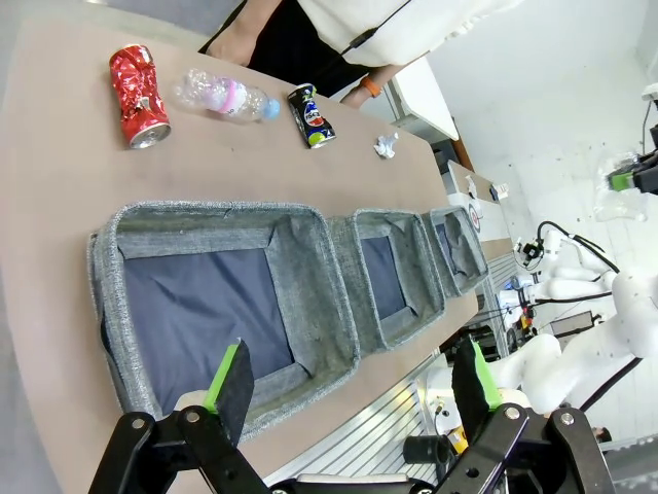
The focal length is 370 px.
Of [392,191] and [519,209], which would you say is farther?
[519,209]

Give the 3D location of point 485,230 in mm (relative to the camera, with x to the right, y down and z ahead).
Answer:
(970, -140, 2238)

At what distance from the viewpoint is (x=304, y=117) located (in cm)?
62.9

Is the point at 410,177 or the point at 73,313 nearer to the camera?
the point at 73,313

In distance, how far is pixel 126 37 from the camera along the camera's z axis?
15.44 inches

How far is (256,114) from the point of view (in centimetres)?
53.0

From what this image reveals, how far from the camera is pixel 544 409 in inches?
31.79

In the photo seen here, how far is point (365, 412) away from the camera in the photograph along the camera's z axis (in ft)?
2.609

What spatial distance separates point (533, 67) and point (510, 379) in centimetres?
324.9

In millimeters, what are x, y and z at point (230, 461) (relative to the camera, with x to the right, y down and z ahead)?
(-25, 51, 78)

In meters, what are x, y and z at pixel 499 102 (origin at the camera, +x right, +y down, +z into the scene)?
(1.784, -1.609, 3.523)

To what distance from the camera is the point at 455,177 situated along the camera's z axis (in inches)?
80.40

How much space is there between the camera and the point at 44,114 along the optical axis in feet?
0.964

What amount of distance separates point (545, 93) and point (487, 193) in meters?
1.684

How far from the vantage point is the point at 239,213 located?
40.2 cm

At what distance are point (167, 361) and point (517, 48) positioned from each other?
348.0 centimetres

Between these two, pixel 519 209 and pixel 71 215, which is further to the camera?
pixel 519 209

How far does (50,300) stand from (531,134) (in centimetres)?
404.4

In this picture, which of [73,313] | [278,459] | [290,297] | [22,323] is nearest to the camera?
[22,323]

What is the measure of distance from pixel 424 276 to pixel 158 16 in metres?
1.770

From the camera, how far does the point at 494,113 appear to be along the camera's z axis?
357.6 cm

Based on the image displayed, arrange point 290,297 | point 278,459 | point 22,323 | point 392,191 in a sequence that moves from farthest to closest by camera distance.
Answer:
point 392,191
point 290,297
point 278,459
point 22,323

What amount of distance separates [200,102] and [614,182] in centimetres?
58.1
